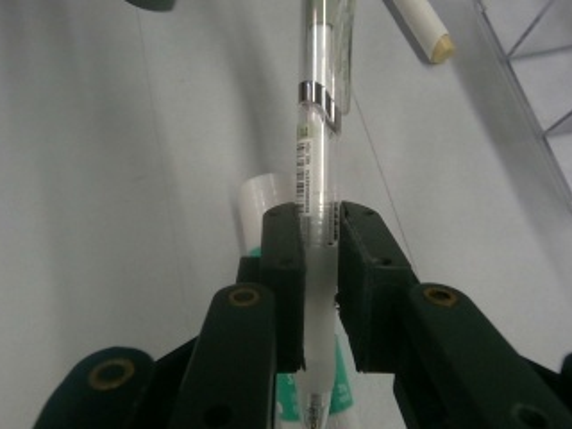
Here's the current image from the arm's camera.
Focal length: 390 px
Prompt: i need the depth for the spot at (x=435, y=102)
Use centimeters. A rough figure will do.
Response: 18 centimeters

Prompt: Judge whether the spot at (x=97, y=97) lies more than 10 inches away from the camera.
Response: no

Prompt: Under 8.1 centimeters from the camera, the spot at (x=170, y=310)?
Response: no

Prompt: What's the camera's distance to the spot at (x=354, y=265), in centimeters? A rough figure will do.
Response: 8 centimeters

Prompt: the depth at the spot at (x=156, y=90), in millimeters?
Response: 182 millimeters

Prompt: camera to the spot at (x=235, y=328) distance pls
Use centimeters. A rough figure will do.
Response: 6 centimeters

